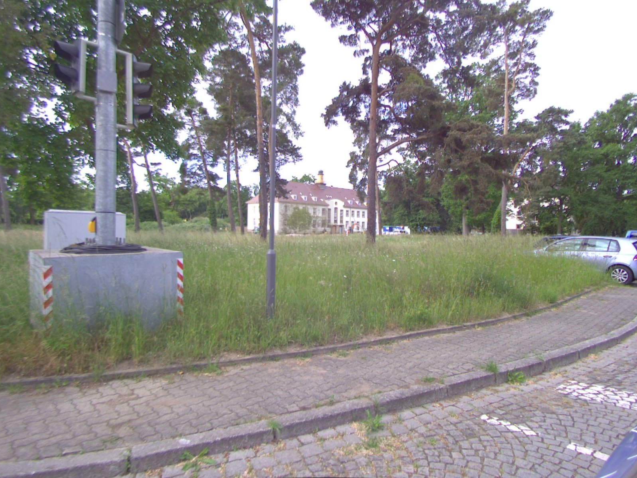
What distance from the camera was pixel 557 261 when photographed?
964 centimetres

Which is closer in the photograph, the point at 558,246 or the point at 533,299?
the point at 533,299

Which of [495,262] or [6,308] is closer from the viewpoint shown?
[6,308]

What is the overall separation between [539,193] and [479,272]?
58779mm

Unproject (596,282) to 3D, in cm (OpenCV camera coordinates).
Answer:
(725, 110, 1016)

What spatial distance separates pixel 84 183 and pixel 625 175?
80505 mm

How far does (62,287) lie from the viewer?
4.03m

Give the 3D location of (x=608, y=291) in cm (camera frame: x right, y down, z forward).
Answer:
(708, 123, 952)

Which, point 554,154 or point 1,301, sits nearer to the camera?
point 1,301

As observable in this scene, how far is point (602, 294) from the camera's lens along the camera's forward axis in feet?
29.6

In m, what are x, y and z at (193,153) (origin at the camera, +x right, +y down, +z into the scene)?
(-18.16, -11.92, 57.65)

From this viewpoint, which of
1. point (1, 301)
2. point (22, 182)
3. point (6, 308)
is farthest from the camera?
point (22, 182)

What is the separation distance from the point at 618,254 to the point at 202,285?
12.5m

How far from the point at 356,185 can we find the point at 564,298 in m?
61.8

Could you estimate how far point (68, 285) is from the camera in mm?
4093

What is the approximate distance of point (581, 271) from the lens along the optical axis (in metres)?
10.6

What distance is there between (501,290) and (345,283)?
311cm

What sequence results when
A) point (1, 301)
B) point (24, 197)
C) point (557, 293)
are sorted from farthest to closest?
point (24, 197)
point (557, 293)
point (1, 301)

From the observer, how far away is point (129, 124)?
16.6 ft

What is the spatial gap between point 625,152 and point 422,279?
83532mm

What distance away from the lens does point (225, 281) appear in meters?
6.20

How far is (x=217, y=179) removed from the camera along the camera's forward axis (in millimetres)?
57903

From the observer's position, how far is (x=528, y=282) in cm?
773
